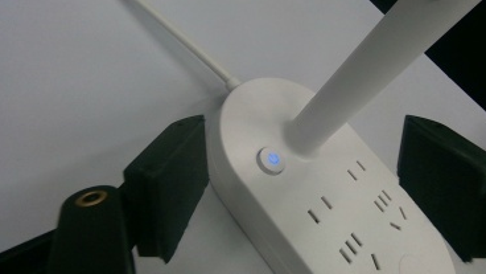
[INFO] width of the round button at 270,158 (mm): 15
[INFO] the round button at 270,158 camera depth (mm): 154
